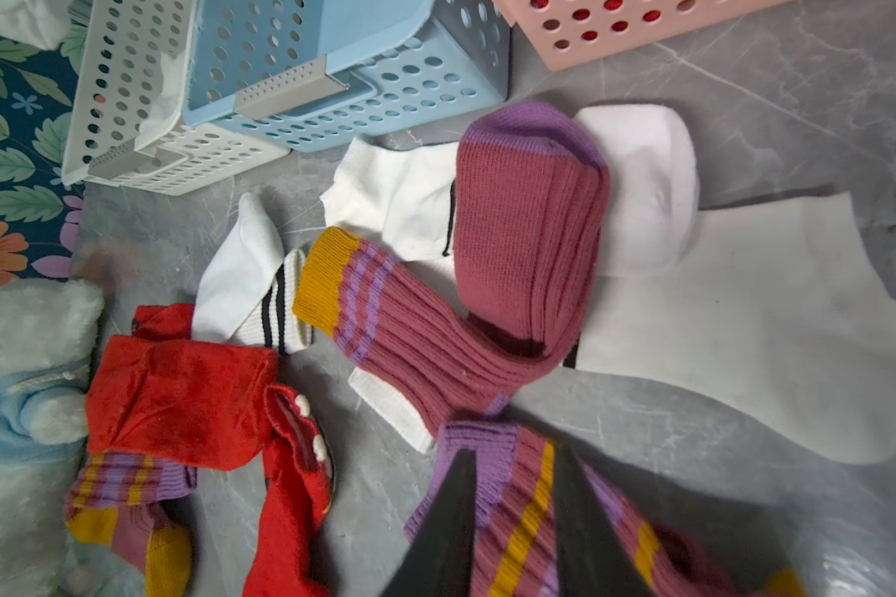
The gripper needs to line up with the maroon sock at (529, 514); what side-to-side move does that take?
Right: 0.5 in.
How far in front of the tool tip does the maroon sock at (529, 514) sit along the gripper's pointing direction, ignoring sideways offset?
~1.8 in.
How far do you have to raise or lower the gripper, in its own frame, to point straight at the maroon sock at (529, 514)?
Down: 3.7 in.
